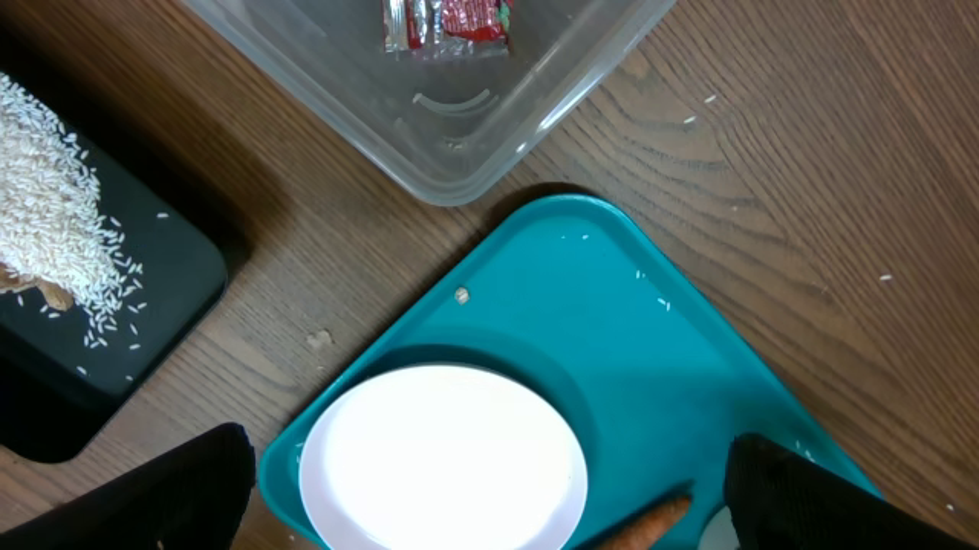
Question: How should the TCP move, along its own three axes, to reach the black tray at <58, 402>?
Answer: The gripper should go 27.6 centimeters to the left, 13.9 centimeters down and 17.6 centimeters forward.

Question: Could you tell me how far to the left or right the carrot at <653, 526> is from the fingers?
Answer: My estimate is 11.3 centimeters to the right.

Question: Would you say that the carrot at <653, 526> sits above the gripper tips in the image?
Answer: No.

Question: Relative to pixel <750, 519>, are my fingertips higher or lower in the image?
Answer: In the image, the fingertips appear higher than pixel <750, 519>.

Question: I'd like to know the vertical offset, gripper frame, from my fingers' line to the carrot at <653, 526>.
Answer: Should be 23.3 centimeters down.

